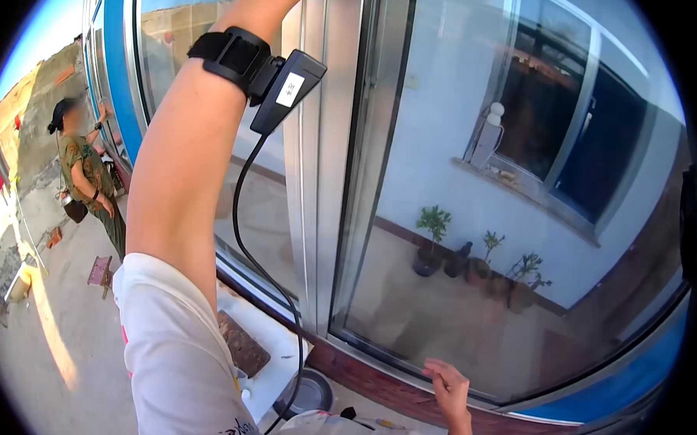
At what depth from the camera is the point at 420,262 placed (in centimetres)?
166.3

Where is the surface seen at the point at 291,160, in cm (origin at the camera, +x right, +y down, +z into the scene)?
(-7.3, -7.4, 29.8)

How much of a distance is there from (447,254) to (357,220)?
1516mm

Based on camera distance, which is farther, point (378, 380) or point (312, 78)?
point (378, 380)

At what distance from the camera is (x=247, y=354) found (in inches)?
22.60

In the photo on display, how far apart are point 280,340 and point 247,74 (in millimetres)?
753

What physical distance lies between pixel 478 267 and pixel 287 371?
1467 mm

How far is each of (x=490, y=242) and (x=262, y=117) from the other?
1.686 metres

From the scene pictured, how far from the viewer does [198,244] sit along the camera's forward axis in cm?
14.3

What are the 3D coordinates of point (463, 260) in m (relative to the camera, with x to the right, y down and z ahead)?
(0.835, 0.305, 1.565)

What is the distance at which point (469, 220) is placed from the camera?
152.7 centimetres

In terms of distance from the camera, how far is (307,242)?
400 mm

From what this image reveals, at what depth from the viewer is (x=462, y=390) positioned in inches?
11.82

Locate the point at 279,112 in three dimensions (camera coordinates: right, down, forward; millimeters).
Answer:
(-49, -76, 156)

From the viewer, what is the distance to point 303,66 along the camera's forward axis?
0.468 ft

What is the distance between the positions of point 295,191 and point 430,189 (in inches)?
66.50

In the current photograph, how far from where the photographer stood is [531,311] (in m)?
1.450

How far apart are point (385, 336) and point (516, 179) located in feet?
4.232

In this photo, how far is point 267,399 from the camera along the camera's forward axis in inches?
20.58
